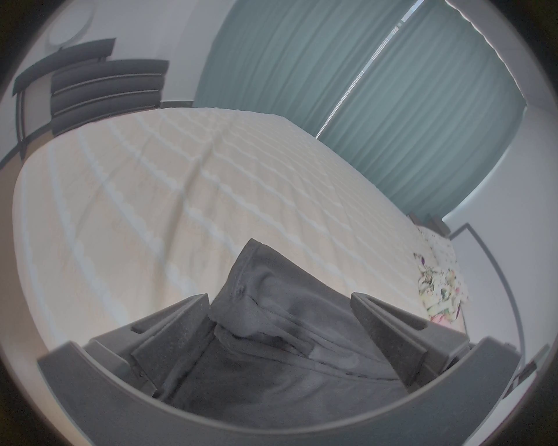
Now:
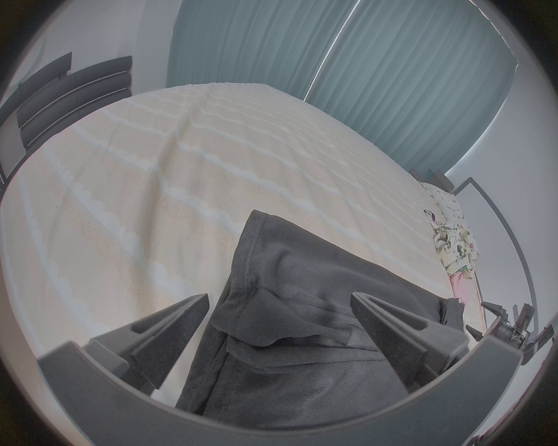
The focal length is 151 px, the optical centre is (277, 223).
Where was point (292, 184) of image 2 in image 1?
[286, 220]
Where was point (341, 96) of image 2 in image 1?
[351, 137]
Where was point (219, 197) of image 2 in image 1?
[227, 223]
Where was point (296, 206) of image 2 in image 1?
[286, 239]
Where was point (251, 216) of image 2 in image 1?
[248, 243]
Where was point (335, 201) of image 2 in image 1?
[321, 239]
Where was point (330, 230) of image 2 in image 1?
[311, 262]
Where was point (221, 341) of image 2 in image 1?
[211, 328]
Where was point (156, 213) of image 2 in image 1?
[177, 226]
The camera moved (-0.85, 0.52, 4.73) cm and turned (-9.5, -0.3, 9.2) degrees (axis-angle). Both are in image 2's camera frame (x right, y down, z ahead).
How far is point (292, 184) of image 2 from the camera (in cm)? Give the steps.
Same point in image 1: (286, 220)
Lens distortion: small
With the camera's turn undone = (286, 220) rotated by (9.5, 0.3, -9.2) degrees = (284, 193)
Parallax in y = 193 − 184 = 9 px, too small to triangulate
Depth by eye ≈ 21.7 cm
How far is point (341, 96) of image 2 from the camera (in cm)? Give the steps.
Same point in image 1: (351, 137)
Lens distortion: too large to triangulate
Depth by eye ≈ 101.0 cm
